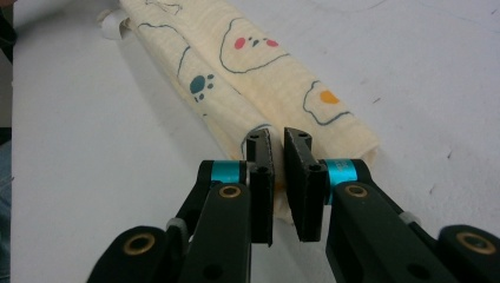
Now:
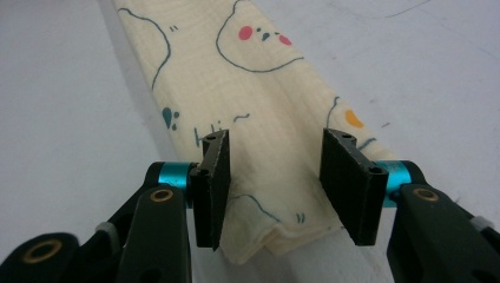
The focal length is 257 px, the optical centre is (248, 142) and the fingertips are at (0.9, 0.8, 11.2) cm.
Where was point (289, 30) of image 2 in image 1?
[283, 35]
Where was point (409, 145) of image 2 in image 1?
[400, 114]
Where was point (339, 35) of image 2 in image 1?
[327, 32]
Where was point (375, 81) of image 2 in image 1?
[364, 65]
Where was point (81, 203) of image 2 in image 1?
[130, 206]
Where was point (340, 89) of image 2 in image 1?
[331, 77]
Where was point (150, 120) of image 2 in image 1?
[176, 131]
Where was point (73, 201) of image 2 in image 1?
[124, 205]
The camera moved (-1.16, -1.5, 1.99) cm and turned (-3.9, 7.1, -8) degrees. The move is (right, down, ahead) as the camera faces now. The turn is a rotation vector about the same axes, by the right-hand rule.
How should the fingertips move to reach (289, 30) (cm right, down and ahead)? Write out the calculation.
Same point in image 1: (283, 35)
Lens distortion: small
With the camera's turn undone = (283, 35) rotated by (3.9, -7.1, 8) degrees = (268, 19)
Parallax in x = 268 - 289 = -21 px
Pixels from centre = 268 - 248 = 20 px
Depth = (focal length * move right - pixels from centre * move ahead) / parallax = (257 * (-1.16) - 20 * 1.99) / (-21) = (-298.12 - 39.8) / (-21) = -337.92 / (-21) = 16.1 cm
Right of the camera = (x - centre x) * depth / focal length = (289 - 248) * 16.1 / 257 = 2.6 cm
Down from the camera = (y - centre y) * depth / focal length = (30 - 142) * 16.1 / 257 = -7.0 cm
Offset = (right, down, depth) - fingertips = (2.6, -7.0, 16.1) - (0.9, 0.8, 11.2) = (1.7, -7.8, 4.9) cm
Is that point where the fingertips would close? no
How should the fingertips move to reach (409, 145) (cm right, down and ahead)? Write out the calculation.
Same point in image 1: (400, 114)
Lens distortion: small
With the camera's turn undone = (400, 114) rotated by (3.9, -7.1, 8) degrees = (364, 117)
Parallax in x = 364 - 409 = -45 px
Pixels from centre = 364 - 248 = 116 px
Depth = (focal length * move right - pixels from centre * move ahead) / parallax = (257 * (-1.16) - 116 * 1.99) / (-45) = (-298.12 - 230.84) / (-45) = -528.96 / (-45) = 11.8 cm
Right of the camera = (x - centre x) * depth / focal length = (409 - 248) * 11.8 / 257 = 7.4 cm
Down from the camera = (y - centre y) * depth / focal length = (145 - 142) * 11.8 / 257 = 0.1 cm
Offset = (right, down, depth) - fingertips = (7.4, 0.1, 11.8) - (0.9, 0.8, 11.2) = (6.5, -0.7, 0.6) cm
Is that point where the fingertips would close? no
